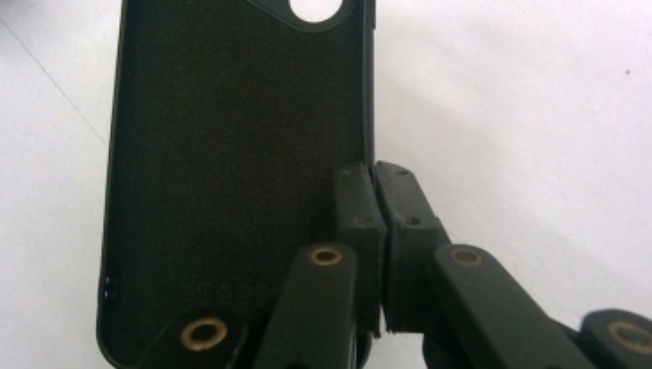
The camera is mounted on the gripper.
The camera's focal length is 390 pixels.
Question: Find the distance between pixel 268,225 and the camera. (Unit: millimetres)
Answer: I'd estimate 138 mm.

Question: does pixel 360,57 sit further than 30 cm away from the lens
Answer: no

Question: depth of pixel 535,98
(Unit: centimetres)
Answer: Approximately 20.1 cm.

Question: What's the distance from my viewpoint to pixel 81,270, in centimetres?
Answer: 19.3 cm, roughly.

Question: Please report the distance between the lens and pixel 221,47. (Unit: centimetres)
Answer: Roughly 15.2 cm.

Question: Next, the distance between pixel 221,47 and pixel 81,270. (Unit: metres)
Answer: It's about 0.131 m.

